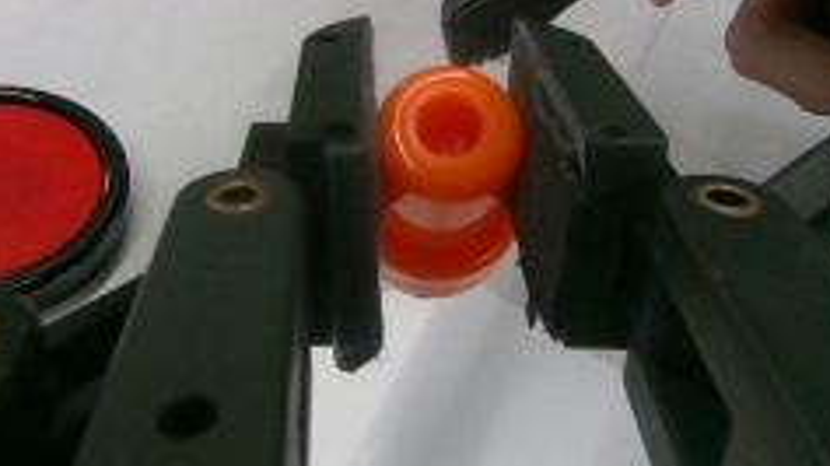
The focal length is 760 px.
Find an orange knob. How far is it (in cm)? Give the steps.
Position in the image: (446, 113)
Opposite edges: (450, 68), (450, 292)
Apparent size = 292 − 68 = 224 px
True size ≈ 3.0 cm
Distance from the camera = focal length × true size / apparent size = 760 × 3.0 / 224 = 10.2 cm
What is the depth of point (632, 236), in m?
0.081
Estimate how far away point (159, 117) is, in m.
0.232
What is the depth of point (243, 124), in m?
0.237
